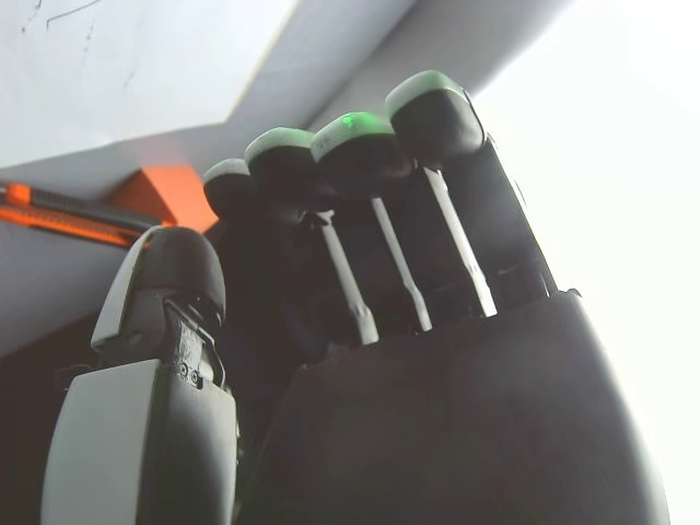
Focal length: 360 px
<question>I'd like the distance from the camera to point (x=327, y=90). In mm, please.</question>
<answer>Approx. 432 millimetres.</answer>
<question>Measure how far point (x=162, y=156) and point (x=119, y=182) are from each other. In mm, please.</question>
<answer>Approx. 45 millimetres.</answer>
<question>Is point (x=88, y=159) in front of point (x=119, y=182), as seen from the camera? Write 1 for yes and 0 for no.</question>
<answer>1</answer>
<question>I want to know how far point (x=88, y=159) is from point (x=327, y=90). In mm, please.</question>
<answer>Approx. 266 millimetres.</answer>
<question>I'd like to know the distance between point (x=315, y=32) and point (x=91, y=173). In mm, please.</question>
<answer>Approx. 218 millimetres.</answer>
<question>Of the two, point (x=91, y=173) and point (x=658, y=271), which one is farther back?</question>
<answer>Point (x=658, y=271).</answer>
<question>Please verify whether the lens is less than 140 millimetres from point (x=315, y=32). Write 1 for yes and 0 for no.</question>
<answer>0</answer>
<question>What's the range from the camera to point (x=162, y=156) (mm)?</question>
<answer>Approx. 338 millimetres.</answer>
